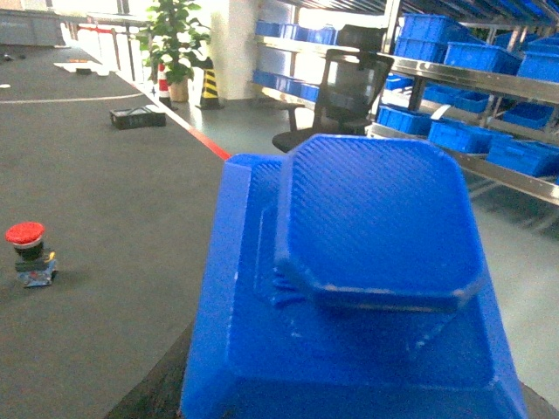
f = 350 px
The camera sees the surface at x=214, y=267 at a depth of 6.6 centimetres.
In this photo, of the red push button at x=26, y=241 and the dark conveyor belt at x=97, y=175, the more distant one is the dark conveyor belt.
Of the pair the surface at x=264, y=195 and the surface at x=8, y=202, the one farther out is the surface at x=8, y=202.
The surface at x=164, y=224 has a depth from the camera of 61.0 centimetres.
